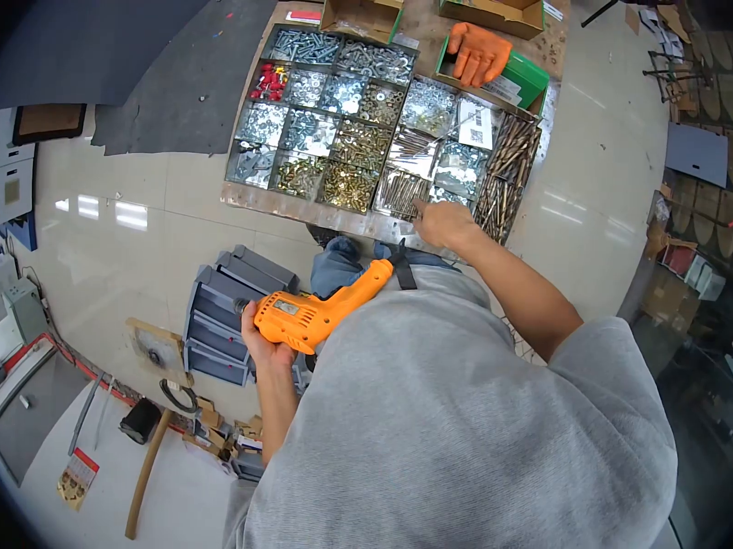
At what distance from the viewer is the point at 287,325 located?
41.0 centimetres

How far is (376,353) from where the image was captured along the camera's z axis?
0.942 feet

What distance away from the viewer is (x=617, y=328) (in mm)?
211

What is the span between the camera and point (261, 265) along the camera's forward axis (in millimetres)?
1232

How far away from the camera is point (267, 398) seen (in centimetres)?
40.3

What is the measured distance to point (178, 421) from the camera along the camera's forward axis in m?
1.820

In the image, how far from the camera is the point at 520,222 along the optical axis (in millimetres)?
3202

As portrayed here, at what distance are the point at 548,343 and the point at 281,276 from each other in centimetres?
114.0

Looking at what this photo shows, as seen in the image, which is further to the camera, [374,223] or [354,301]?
[374,223]

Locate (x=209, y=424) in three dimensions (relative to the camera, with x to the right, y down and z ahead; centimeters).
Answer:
(-121.4, 115.2, 170.5)

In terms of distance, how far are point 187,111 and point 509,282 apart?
1532 mm

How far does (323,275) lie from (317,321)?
33.1cm

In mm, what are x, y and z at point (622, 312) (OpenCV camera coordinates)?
(1995, 321, 1520)

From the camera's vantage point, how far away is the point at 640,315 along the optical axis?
138.2 centimetres

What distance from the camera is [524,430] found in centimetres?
15.3

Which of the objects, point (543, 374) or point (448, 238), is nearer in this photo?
point (543, 374)

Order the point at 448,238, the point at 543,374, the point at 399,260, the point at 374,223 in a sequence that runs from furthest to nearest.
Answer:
the point at 374,223, the point at 399,260, the point at 448,238, the point at 543,374

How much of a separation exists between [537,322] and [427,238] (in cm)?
22.3

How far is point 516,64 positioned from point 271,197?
559 millimetres

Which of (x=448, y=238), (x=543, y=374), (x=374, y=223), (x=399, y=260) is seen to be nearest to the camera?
(x=543, y=374)

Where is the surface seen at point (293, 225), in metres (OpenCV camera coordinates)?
(-0.330, -0.216, 1.229)

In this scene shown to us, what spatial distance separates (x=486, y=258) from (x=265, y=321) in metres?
0.349
